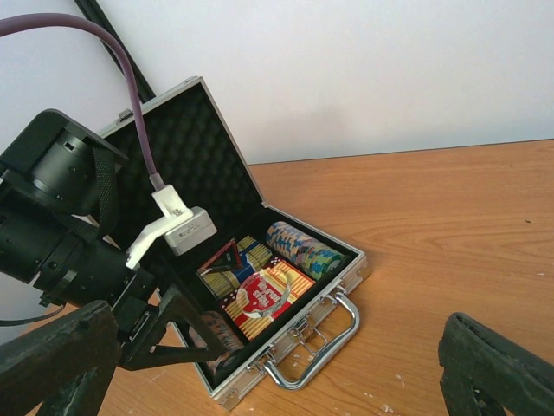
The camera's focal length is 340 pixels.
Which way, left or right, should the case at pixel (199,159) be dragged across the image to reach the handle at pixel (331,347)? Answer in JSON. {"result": "right"}
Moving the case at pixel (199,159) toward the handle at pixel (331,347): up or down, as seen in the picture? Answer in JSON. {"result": "down"}
